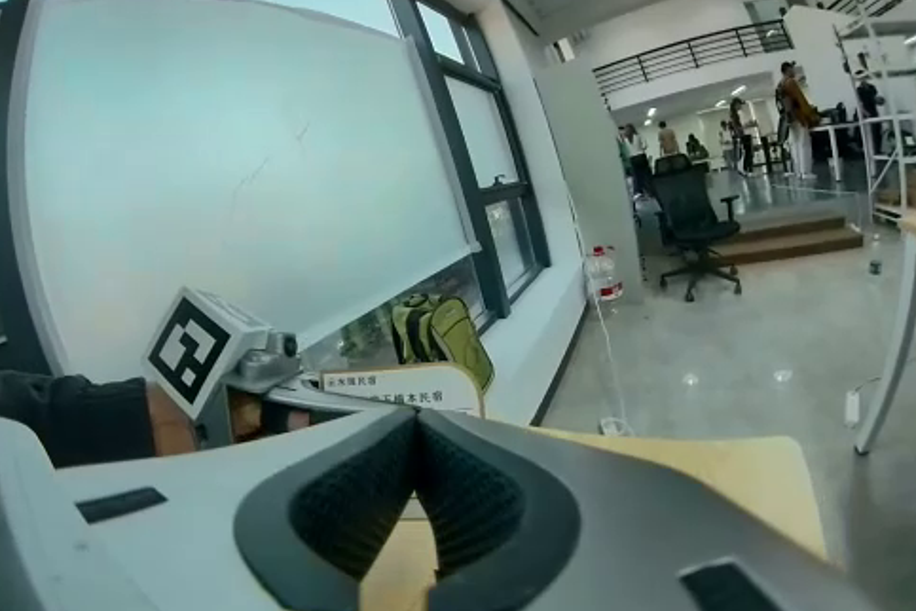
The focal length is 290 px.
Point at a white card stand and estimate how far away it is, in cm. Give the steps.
Location: (410, 386)
Opposite edges: (339, 370), (482, 392)
Apparent size = √((482 - 339)² + (392 - 370)²) = 145 px
Actual size ≈ 10.1 cm
Depth = focal length · actual size / apparent size = 290 · 10.1 / 145 = 20.2 cm
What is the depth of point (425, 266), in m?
1.250
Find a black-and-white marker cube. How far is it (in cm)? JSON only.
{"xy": [192, 350], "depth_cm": 15.1}
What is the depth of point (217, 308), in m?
0.163
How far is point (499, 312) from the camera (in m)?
1.516
